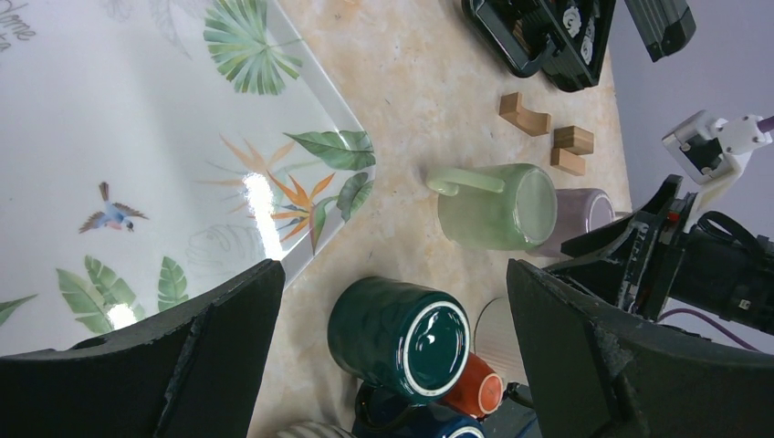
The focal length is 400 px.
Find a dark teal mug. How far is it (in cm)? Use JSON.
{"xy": [399, 328], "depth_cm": 27.3}
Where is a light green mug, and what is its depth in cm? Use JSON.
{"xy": [498, 198], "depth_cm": 35.5}
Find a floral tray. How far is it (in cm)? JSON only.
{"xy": [189, 163], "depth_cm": 25.9}
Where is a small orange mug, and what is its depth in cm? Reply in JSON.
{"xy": [474, 397], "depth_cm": 36.8}
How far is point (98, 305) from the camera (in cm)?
22.7
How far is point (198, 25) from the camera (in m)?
0.263
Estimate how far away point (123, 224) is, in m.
0.236
